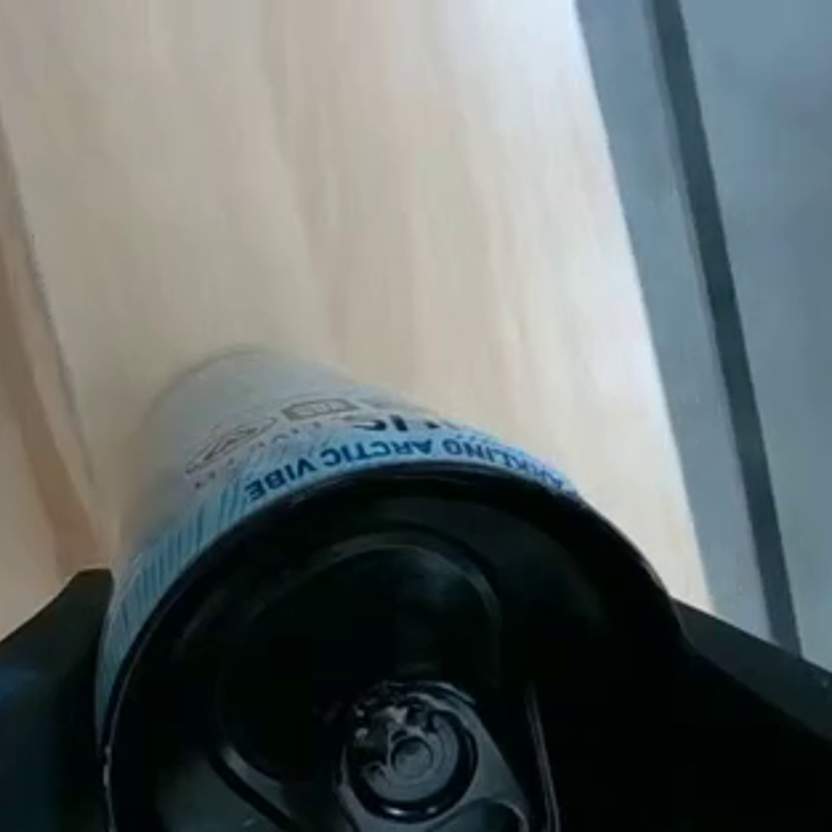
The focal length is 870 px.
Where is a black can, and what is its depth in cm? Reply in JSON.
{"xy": [392, 660], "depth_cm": 7.8}
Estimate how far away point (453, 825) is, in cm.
7.9
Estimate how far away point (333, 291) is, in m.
0.26
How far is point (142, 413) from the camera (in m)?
0.23
